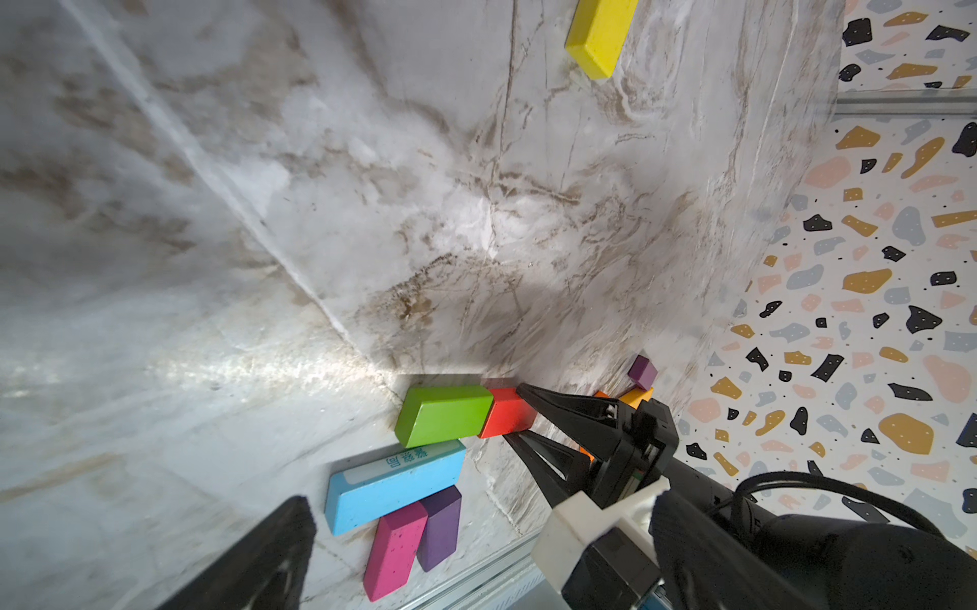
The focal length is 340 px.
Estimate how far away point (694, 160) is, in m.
0.326
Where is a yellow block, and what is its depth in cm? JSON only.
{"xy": [588, 47], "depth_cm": 17.1}
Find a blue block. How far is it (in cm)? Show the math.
Location: (371, 490)
Edges: (325, 509), (465, 449)
Size in pixels = √((465 − 325)² + (509 − 449)²) = 152 px
Real size ≈ 8.6 cm
Distance = focal length × real size ÷ size in pixels = 340 × 8.6 ÷ 152 = 19.2 cm
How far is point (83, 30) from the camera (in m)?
0.083
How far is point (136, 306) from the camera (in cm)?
10.8
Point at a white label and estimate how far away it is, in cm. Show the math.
Location: (415, 456)
Edges: (345, 478), (459, 442)
Size in pixels = √((459 − 345)² + (478 − 442)²) = 120 px
Real size ≈ 7.4 cm
Distance = focal length × real size ÷ size in pixels = 340 × 7.4 ÷ 120 = 21.0 cm
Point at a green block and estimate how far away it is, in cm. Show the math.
Location: (442, 414)
Edges: (443, 387), (444, 440)
Size in pixels = √((444 − 443)² + (440 − 387)²) = 53 px
Real size ≈ 3.1 cm
Distance = focal length × real size ÷ size in pixels = 340 × 3.1 ÷ 53 = 19.9 cm
